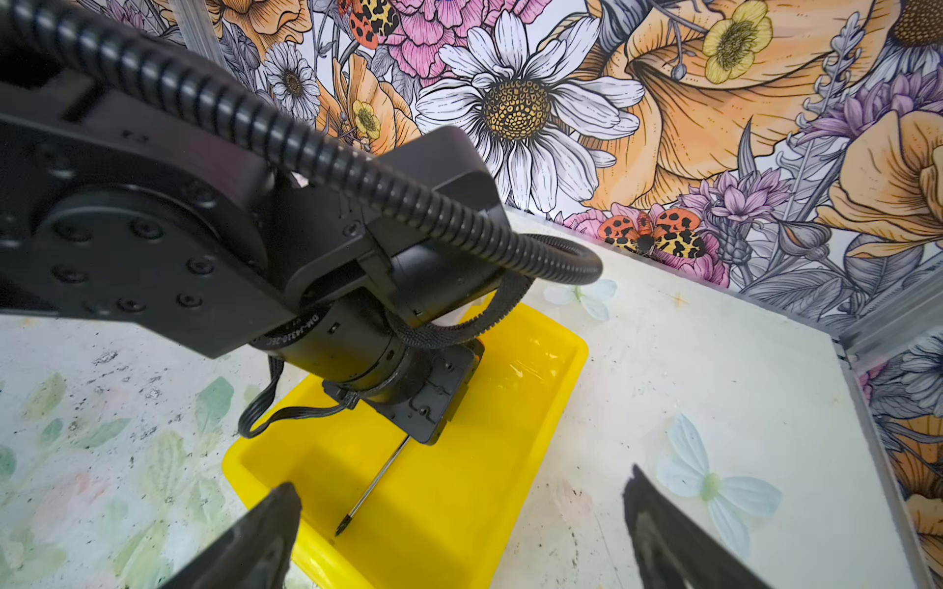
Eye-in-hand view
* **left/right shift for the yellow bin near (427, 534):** 26 mm to the left
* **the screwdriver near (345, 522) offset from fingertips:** 89 mm to the left, 166 mm down, 98 mm forward
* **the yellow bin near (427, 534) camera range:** 262 mm
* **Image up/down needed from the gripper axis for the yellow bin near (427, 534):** down
